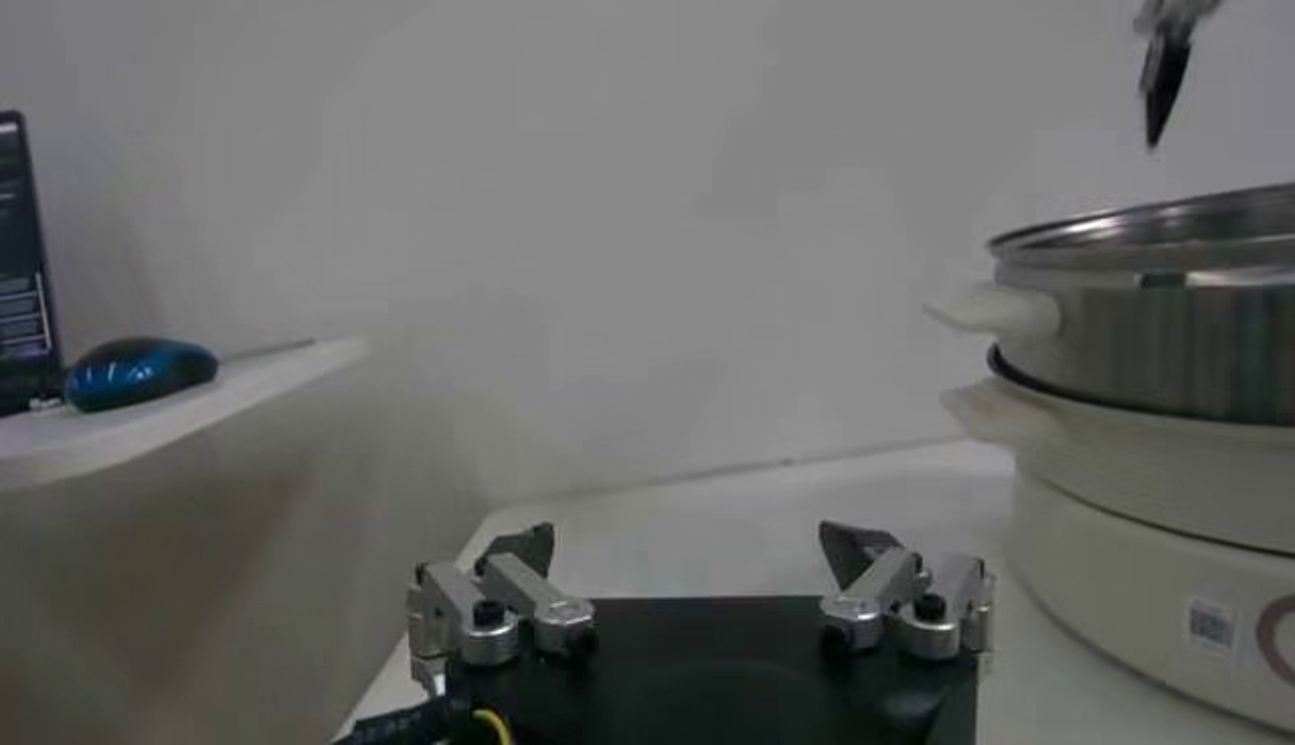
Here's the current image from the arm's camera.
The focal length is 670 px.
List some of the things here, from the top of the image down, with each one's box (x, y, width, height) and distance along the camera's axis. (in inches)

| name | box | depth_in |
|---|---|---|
| black laptop | [0, 111, 61, 304] | 23.0 |
| blue computer mouse | [65, 338, 154, 75] | 15.3 |

